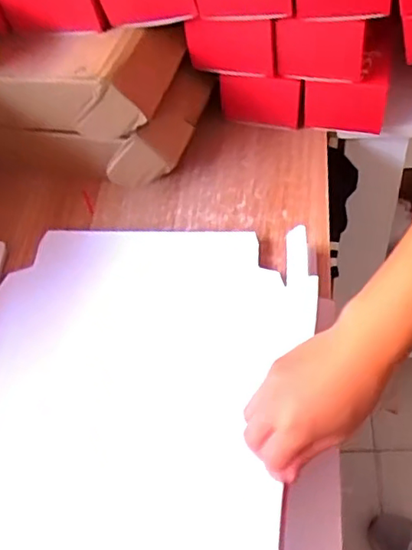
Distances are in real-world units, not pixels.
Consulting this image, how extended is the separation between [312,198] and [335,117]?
0.110m

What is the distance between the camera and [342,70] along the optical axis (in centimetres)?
60.9

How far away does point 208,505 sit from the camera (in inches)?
22.17

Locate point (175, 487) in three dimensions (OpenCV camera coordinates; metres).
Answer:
(-0.029, 0.214, 0.572)

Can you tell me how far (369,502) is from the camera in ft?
3.793

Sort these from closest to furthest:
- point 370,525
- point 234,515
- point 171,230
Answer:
1. point 234,515
2. point 171,230
3. point 370,525

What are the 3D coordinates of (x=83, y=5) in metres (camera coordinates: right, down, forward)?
(-0.105, -0.241, 0.576)

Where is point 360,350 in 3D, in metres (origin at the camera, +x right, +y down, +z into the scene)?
(0.104, 0.051, 0.371)

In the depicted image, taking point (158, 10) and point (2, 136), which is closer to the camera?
point (158, 10)

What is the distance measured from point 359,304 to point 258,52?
33.8 cm

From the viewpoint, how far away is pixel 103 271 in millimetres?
605

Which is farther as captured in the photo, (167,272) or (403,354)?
(167,272)

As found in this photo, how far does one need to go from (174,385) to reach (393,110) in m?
0.427

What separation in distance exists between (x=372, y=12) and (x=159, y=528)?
533 millimetres

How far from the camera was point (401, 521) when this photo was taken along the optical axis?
44.37 inches

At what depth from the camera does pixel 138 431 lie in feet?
1.932

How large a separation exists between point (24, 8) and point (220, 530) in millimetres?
519

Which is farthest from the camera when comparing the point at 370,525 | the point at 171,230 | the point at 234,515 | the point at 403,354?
the point at 370,525

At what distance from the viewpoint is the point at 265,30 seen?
579 mm

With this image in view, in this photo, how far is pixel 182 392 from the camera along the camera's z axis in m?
0.585

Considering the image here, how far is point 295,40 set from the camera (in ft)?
1.938

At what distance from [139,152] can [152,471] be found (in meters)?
0.316
